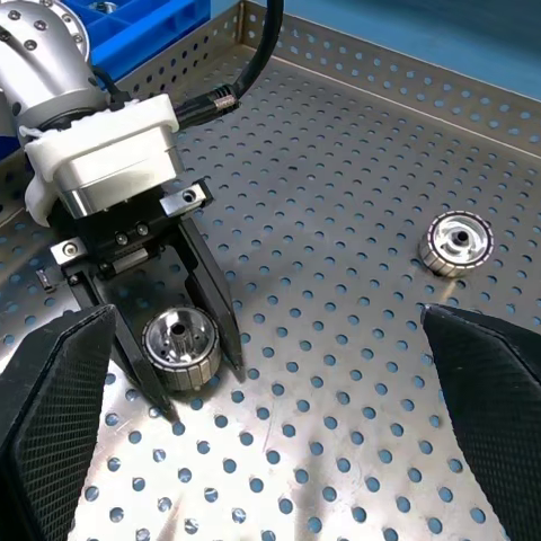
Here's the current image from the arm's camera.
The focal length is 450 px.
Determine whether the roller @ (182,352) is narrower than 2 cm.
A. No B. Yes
A. No
